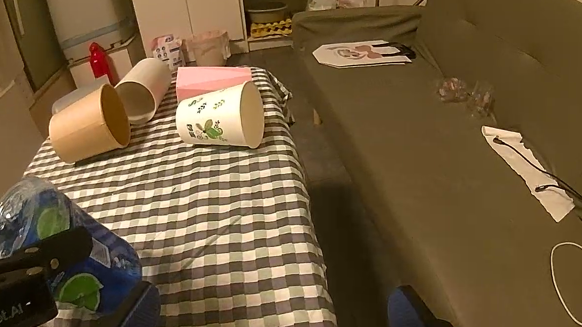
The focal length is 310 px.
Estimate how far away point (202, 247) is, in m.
0.239
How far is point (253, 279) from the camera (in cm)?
21.6
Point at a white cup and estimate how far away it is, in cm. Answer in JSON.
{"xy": [221, 117], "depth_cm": 28.7}
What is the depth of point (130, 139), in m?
0.370
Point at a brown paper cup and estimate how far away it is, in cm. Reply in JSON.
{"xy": [95, 126], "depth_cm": 29.9}
